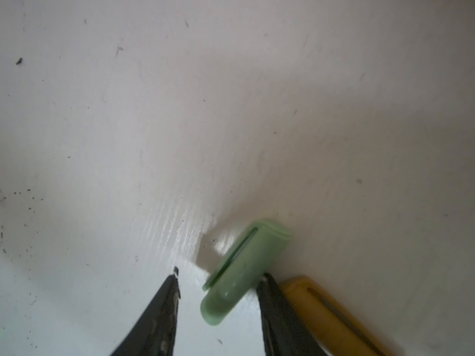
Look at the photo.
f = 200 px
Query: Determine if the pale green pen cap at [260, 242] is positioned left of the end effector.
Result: No
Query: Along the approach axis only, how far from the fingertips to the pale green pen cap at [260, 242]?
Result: About 0.2 inches
